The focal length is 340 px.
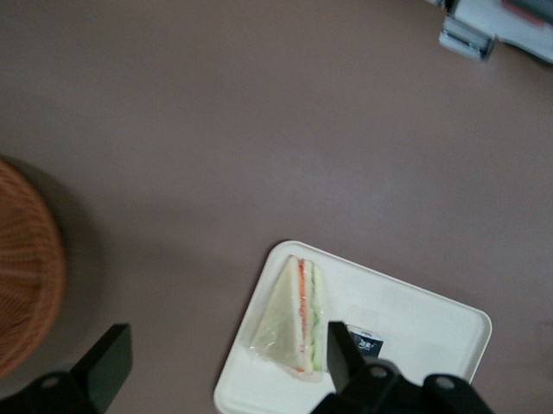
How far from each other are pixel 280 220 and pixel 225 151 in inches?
4.61

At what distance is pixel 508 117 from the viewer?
0.503 meters

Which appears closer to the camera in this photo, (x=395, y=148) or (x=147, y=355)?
(x=147, y=355)

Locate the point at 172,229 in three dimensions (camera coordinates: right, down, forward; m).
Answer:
(-0.139, 0.024, 0.436)

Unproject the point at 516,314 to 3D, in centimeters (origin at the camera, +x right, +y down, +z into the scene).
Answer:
(37.6, 16.3, 52.8)

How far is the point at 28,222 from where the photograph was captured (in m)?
0.385

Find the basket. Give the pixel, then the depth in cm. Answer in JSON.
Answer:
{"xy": [27, 277], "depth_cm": 40.0}

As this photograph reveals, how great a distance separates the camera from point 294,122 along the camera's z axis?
1.483 ft

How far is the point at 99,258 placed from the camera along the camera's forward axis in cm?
42.4

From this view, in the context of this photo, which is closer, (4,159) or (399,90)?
(4,159)

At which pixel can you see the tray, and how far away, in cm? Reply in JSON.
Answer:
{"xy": [424, 315], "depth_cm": 49.9}

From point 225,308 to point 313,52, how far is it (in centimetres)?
36.6

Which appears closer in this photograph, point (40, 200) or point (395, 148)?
point (40, 200)

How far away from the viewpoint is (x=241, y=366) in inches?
18.13

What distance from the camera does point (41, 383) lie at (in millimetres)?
98

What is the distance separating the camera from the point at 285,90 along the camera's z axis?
0.447 meters

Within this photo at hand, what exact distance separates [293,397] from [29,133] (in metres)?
0.488

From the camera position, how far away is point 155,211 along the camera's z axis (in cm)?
43.1

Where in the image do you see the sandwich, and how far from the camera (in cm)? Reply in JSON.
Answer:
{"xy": [298, 318], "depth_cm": 46.7}

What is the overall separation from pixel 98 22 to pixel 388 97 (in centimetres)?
38.5
